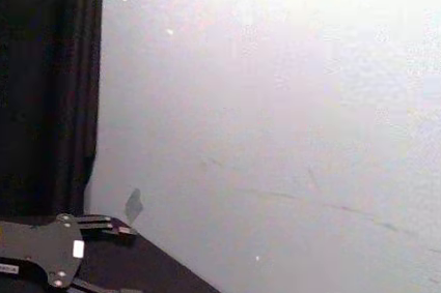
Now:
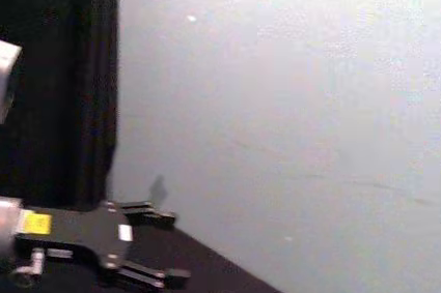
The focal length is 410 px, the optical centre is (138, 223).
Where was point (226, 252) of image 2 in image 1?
[197, 268]
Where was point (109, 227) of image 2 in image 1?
[62, 242]
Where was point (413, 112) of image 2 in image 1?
[380, 135]
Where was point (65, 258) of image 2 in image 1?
[14, 274]
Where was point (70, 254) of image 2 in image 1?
[17, 270]
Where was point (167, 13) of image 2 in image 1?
[147, 26]
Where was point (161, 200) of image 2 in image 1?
[136, 214]
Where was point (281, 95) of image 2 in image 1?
[254, 113]
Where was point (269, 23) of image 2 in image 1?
[244, 40]
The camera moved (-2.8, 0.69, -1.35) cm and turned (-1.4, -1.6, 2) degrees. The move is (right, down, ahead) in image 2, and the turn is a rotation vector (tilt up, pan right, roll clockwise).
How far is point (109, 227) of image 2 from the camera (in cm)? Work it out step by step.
Match in image 1: (62, 242)
Lens distortion: small
Without the rotation = (62, 242) rotated by (1.4, 1.6, -2) degrees = (74, 234)
Shift in x = 74 - 109 = -35 px
Pixels from centre = 74 - 138 = -64 px
Depth = (focal length * move right - pixels from centre * move ahead) / shift = (410 * (-2.8) - (-64) * (-1.35)) / (-35) = (-1148 - 86.4) / (-35) = -1234.4 / (-35) = 35.3 cm
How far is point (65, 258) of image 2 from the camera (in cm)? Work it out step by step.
Match in image 1: (14, 274)
Lens distortion: small
Without the rotation = (14, 274) rotated by (1.4, 1.6, -2) degrees = (28, 268)
Shift in x = 28 - 65 = -37 px
Pixels from centre = 28 - 138 = -110 px
Depth = (focal length * move right - pixels from centre * move ahead) / shift = (410 * (-2.8) - (-110) * (-1.35)) / (-37) = (-1148 - 148.5) / (-37) = -1296.5 / (-37) = 35.0 cm
